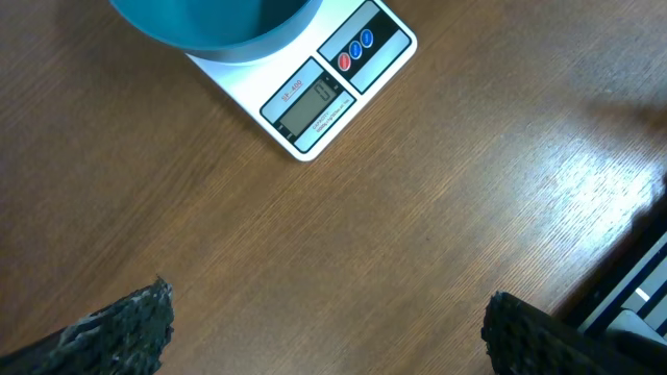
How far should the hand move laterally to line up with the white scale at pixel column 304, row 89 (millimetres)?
Left 25 millimetres.
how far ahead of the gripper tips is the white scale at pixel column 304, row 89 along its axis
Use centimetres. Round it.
~23 centimetres.
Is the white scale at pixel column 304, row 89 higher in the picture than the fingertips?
Yes.
